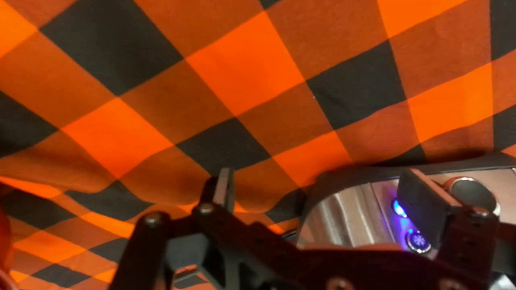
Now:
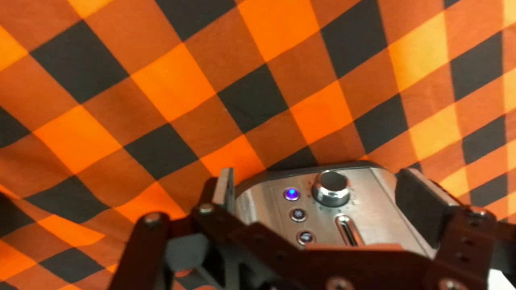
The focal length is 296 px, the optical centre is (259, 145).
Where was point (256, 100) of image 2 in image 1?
[361, 88]
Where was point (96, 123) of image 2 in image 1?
[139, 119]
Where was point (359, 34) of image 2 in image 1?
out of view
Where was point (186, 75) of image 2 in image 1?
[266, 55]
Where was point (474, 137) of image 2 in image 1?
out of view
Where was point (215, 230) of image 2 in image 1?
on the gripper
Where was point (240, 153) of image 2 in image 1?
[326, 151]
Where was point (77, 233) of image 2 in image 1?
[124, 225]
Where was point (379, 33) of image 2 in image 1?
out of view
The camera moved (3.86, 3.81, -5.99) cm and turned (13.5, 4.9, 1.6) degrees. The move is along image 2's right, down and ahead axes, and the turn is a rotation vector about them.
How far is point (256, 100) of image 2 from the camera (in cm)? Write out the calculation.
Match in image 1: (361, 88)
Lens distortion: small
With the camera's turn undone = (361, 88) rotated by (-13.5, -4.9, -1.6) degrees = (331, 157)
Shift in x = 331 - 256 = 75 px
Pixels from centre = 331 - 259 = 72 px
Depth = (focal length * move right - pixels from centre * move ahead) / shift = (296 * 3.86 - 72 * (-5.99)) / 75 = (1142.56 - (-431.28)) / 75 = 1573.84 / 75 = 21.0 cm
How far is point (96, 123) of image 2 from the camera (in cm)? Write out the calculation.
Match in image 1: (139, 119)
Lens distortion: small
With the camera's turn undone = (139, 119) rotated by (-13.5, -4.9, -1.6) degrees = (107, 193)
Shift in y = 193 - 123 = 70 px
Pixels from centre = 193 - 145 = 48 px
Depth = (focal length * move down - pixels from centre * move ahead) / shift = (296 * 3.81 - 48 * (-5.99)) / 70 = (1127.76 - (-287.52)) / 70 = 1415.28 / 70 = 20.2 cm
